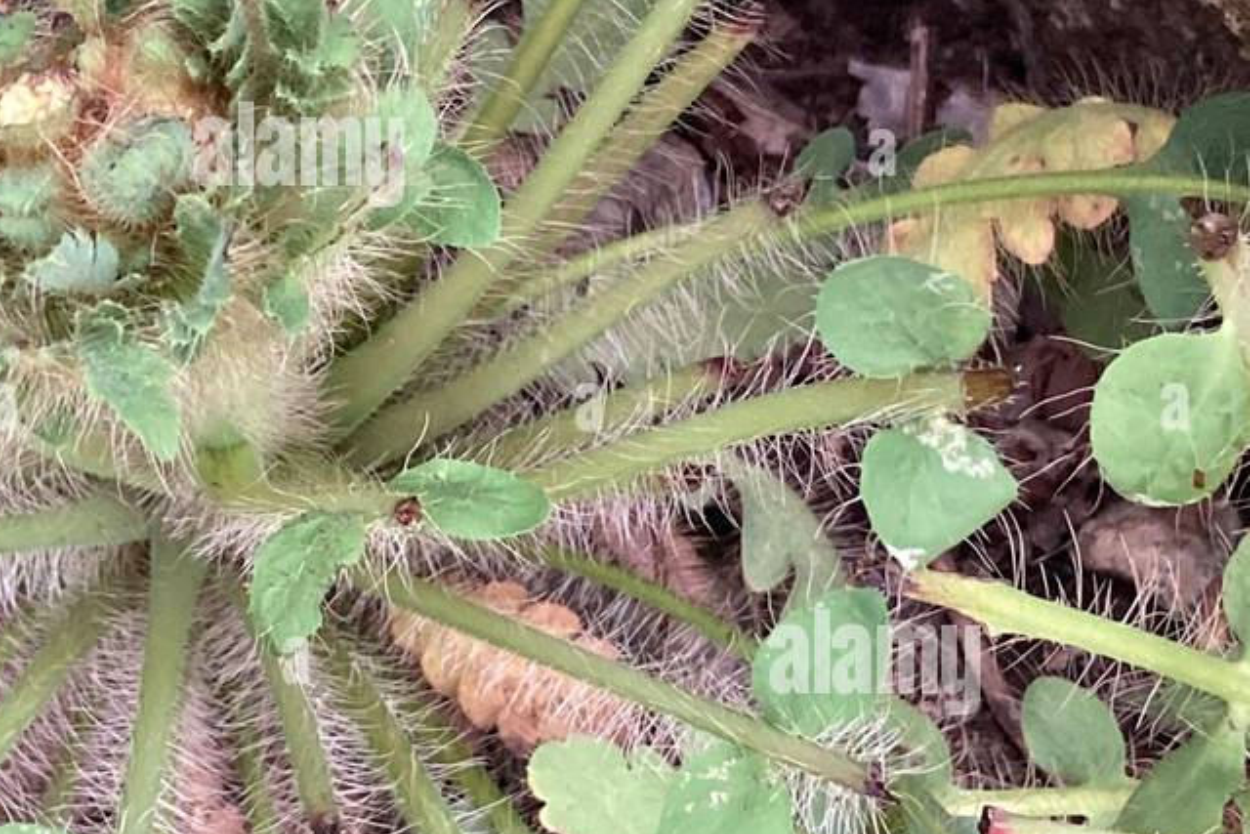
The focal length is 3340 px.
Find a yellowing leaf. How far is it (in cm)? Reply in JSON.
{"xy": [1026, 155], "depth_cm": 46.6}
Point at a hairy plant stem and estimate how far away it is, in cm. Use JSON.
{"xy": [663, 22], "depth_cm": 45.8}
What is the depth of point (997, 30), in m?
0.538
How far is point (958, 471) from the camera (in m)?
0.374
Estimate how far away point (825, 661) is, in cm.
38.4
